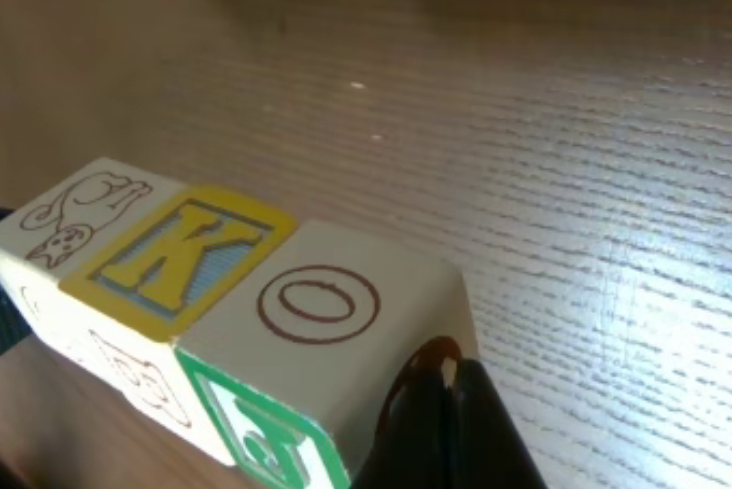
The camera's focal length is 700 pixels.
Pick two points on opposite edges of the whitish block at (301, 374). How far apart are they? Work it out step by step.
Physical size ≈ 4.0 cm
Opposite edges: (232, 448), (414, 253)
Size in pixels = √((414 - 232)² + (448 - 253)²) = 267 px
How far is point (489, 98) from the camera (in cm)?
19.7
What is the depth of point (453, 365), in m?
0.099
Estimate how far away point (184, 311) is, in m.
0.102
